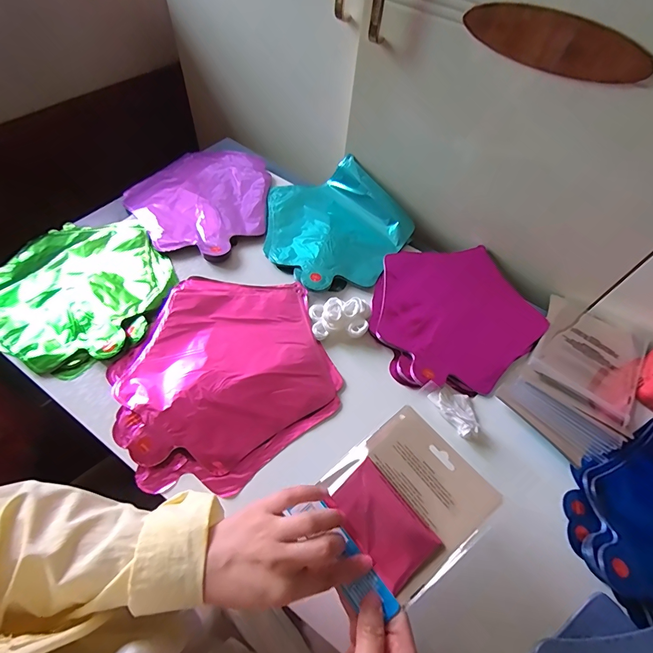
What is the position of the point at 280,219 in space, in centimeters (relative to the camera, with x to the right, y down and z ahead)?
(-7.7, -17.6, 60.8)

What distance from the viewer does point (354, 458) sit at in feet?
1.138

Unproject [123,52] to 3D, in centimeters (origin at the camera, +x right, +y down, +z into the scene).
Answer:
(-59.5, -80.3, 108.2)

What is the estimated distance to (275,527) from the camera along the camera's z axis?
28.6 cm

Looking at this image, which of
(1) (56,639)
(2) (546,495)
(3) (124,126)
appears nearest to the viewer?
(1) (56,639)

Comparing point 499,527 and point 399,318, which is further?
point 399,318

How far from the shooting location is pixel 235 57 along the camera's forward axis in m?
1.014

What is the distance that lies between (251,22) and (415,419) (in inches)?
44.11

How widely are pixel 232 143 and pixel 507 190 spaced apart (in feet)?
1.744

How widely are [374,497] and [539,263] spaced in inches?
20.60

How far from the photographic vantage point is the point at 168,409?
405 mm

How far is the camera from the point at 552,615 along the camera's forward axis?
35.1cm

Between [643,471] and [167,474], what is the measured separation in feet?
1.759

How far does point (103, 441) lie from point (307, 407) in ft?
0.737

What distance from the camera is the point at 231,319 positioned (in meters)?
0.486

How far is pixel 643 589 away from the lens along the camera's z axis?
13.97 inches

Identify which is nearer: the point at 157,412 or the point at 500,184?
the point at 157,412

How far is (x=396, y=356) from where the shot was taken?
0.486 metres

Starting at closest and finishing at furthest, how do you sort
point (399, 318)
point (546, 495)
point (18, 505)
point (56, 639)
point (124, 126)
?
point (56, 639) → point (18, 505) → point (546, 495) → point (399, 318) → point (124, 126)

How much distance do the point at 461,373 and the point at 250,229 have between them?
377 mm

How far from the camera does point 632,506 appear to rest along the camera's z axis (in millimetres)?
407

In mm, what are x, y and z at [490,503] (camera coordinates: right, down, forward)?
(137, 148, 309)

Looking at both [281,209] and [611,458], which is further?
[281,209]
